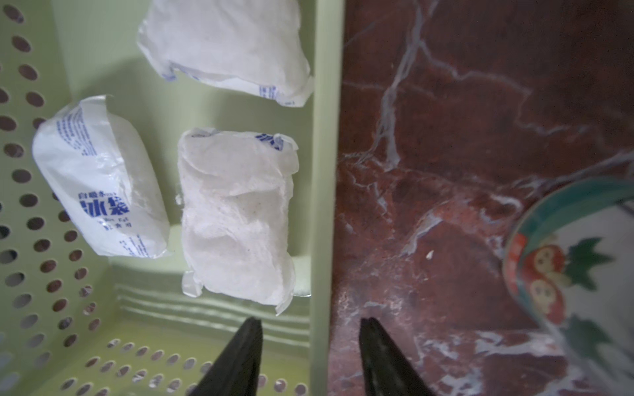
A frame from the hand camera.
Which way is the basket near column 104, row 330 from the hand, and how far along each of the hand's axes? 0.172 meters left, 0.086 meters down, 0.056 meters forward.
Lateral offset direction of the soft whitish ice pack near column 236, row 168 relative to the TCP: left or right? Left.
From this vantage point, how far off is the soft whitish ice pack near column 236, row 168? 0.110 meters.
